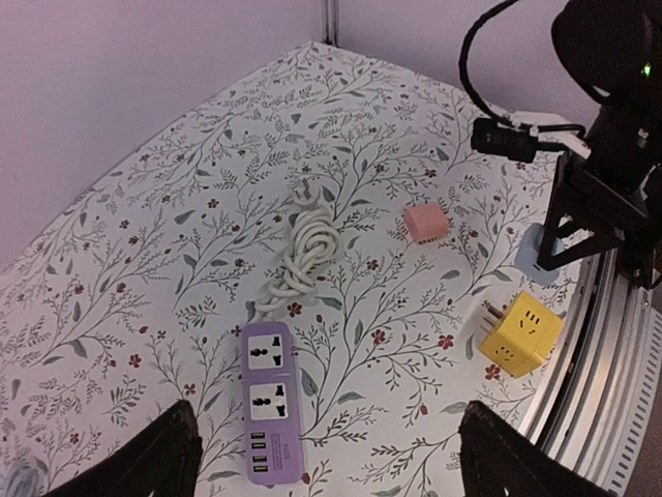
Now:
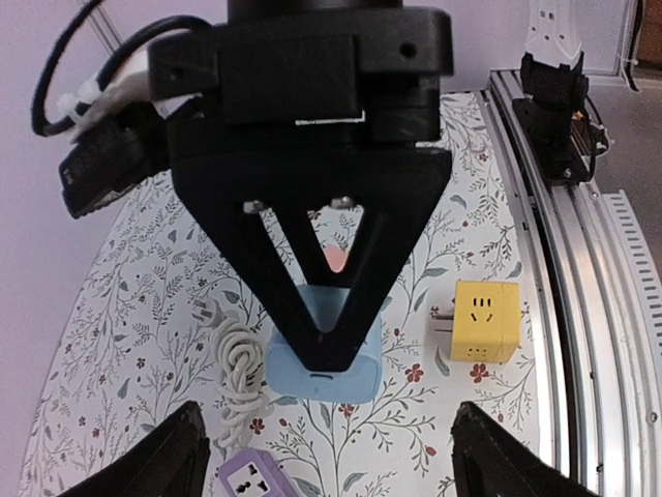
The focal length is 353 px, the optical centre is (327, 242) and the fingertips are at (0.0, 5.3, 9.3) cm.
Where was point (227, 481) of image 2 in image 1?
[246, 340]
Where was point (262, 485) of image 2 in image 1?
[277, 358]
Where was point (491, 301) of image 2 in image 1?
[539, 321]
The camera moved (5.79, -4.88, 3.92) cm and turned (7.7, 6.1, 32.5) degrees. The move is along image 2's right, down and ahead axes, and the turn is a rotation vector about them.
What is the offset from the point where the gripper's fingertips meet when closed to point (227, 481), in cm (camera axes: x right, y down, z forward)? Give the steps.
In image 1: (246, 340)
Lens distortion: too large to triangulate
Depth ≈ 27.0 cm
Right of the camera ≈ -9.4 cm
Down from the camera ≈ 22.4 cm
From the fingertips = (right, down, depth) - fingertips = (-9.4, 22.4, 27.0) - (0.0, 5.3, 9.3) = (-9.4, 17.1, 17.7) cm
Between the fingers? no
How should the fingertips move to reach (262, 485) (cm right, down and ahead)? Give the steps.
In image 1: (277, 358)
Lens distortion: too large to triangulate
Depth ≈ 26.2 cm
Right of the camera ≈ -5.9 cm
Down from the camera ≈ 21.7 cm
From the fingertips = (right, down, depth) - fingertips = (-5.9, 21.7, 26.2) - (0.0, 5.3, 9.3) = (-5.9, 16.4, 16.9) cm
Between the fingers? no
